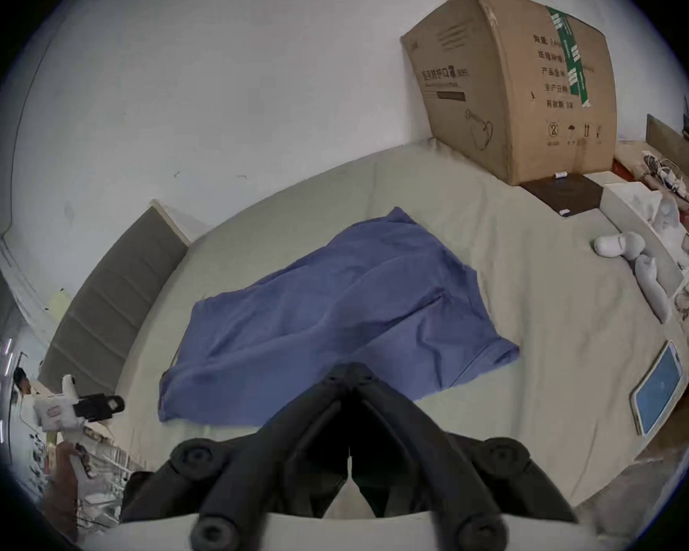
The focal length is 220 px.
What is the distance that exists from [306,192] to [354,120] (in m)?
0.393

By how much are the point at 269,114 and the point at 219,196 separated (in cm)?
51.2

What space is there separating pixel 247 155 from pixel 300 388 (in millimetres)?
1030

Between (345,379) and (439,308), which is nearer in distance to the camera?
(345,379)

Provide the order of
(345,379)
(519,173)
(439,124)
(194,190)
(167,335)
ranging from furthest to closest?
1. (194,190)
2. (439,124)
3. (167,335)
4. (519,173)
5. (345,379)

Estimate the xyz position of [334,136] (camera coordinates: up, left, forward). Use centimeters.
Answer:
(61.8, 4.6, 86.0)

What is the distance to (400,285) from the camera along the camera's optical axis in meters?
0.332

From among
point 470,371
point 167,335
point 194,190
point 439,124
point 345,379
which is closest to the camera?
point 345,379

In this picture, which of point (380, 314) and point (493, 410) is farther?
point (380, 314)

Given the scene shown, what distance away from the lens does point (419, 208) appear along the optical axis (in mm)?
475

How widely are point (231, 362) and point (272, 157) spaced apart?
90.9 cm

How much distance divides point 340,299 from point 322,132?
835mm

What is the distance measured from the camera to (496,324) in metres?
0.240

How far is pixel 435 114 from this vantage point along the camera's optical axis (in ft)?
2.254

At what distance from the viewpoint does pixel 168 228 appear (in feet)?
3.412

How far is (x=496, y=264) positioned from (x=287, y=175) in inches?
38.30

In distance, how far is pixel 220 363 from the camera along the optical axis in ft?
1.227

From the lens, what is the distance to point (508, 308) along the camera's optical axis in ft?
0.806

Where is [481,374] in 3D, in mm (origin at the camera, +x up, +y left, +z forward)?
(-116, -160, 209)

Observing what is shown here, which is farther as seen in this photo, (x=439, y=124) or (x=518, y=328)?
(x=439, y=124)

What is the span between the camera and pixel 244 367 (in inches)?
13.66

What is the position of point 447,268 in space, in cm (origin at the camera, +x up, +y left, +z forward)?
(1.2, -16.4, 32.7)

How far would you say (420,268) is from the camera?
339 mm
